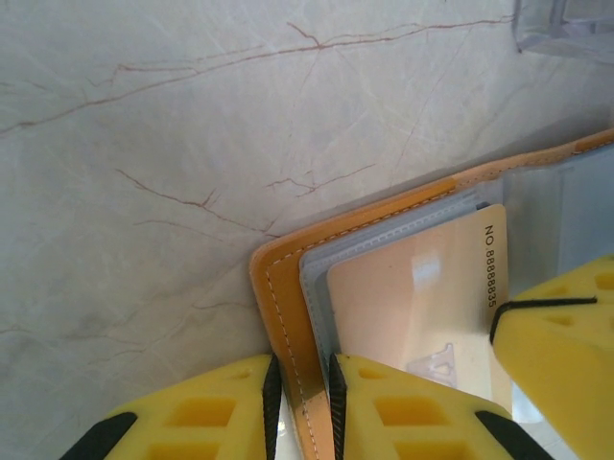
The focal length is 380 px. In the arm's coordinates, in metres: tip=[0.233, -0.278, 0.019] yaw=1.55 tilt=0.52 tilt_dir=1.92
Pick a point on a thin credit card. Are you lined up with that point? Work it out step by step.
Thin credit card: at (414, 301)
Where the gripper would land: (304, 373)
Error right in the image ≈ 0.029 m
Error up in the image ≈ 0.015 m
Image right, in the arm's axes = (cos(yaw), sin(yaw)) = (cos(1.55), sin(1.55)) = (0.021, 1.000)
Image up, in the arm's axes = (-sin(yaw), cos(yaw)) = (-1.000, 0.021)
Move = error right × image right + error up × image up = 0.029 × (0.021, 1.000) + 0.015 × (-1.000, 0.021) = (-0.014, 0.029) m
Goal = tip + move = (0.233, -0.278) + (-0.014, 0.029) = (0.219, -0.249) m
Distance to move = √((-0.014)² + 0.029²) = 0.032 m
Lined up (within 0.02 m)? 0.032 ≥ 0.02, so no
